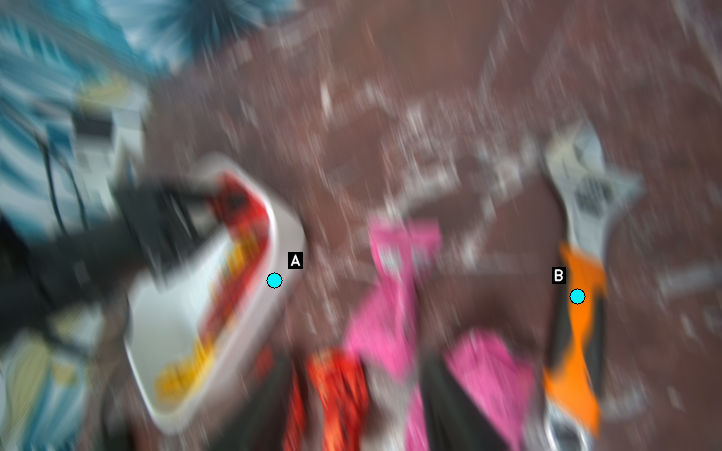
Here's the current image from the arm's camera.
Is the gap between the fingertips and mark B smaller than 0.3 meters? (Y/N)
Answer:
Y.
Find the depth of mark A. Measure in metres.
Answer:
Approx. 0.247 meters.
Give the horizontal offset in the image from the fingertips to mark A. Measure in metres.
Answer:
Left: 0.080 meters.
